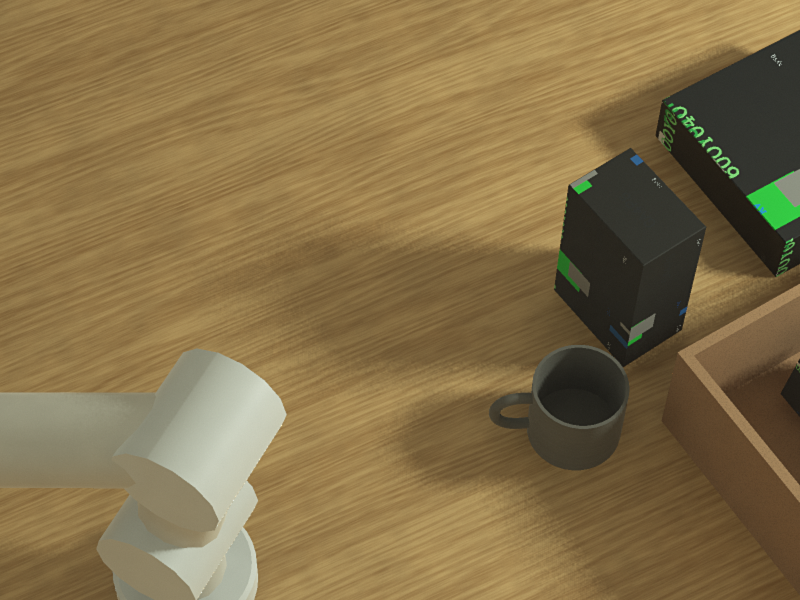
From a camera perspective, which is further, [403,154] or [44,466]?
[403,154]

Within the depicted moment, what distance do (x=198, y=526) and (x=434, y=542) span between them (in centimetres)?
33.2

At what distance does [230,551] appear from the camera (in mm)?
1825

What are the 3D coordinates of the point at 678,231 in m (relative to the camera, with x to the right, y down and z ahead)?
(0.238, -0.059, 1.843)

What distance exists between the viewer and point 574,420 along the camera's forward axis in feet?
6.34

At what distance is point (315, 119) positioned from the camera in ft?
6.94

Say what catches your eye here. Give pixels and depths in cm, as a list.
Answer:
- mug (572,407): 194.0 cm

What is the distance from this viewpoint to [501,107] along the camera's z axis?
83.68 inches

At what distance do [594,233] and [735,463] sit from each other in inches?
9.14

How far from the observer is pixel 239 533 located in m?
1.83

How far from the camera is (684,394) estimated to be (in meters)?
1.87

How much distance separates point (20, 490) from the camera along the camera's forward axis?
74.51 inches

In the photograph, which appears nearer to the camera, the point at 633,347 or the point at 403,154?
the point at 633,347

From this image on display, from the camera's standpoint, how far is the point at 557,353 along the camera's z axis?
1.89m

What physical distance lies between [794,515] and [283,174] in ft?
2.00

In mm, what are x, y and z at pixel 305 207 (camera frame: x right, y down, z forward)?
(-90, -88, 2058)

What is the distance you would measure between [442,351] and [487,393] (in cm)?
6.0

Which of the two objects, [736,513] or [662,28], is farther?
[662,28]
